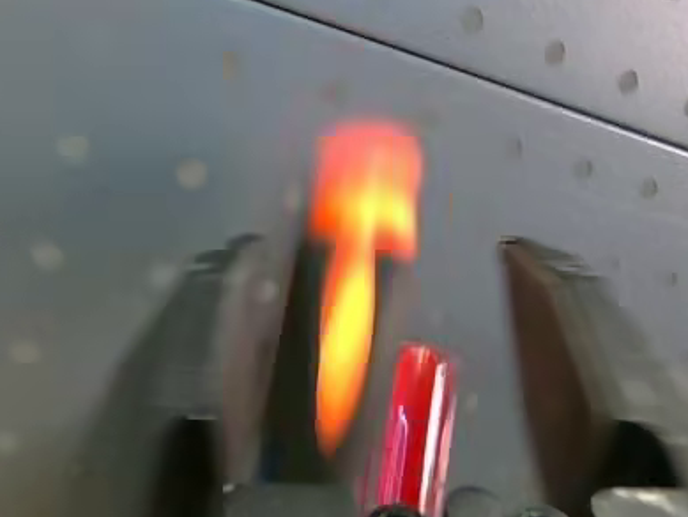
**Can you tell me which is farther away, pixel [110, 43] or the red marker at pixel [411, 436]?**
red marker at pixel [411, 436]

**Estimate the distance from the camera to pixel [156, 409]. Give it in cm.**
7.8

**So how far away from us is pixel [161, 429] in this picture? Give it in cm.**
7.5

